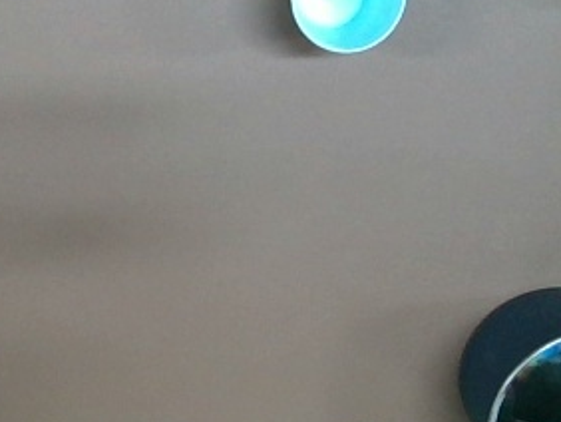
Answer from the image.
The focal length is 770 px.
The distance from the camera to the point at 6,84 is 58.7 centimetres.
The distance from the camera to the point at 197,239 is 64.1 centimetres.
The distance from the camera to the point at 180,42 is 59.3 centimetres.
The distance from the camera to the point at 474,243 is 66.6 centimetres.
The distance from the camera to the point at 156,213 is 63.1 centimetres.
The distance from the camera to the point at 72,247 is 63.2 centimetres.
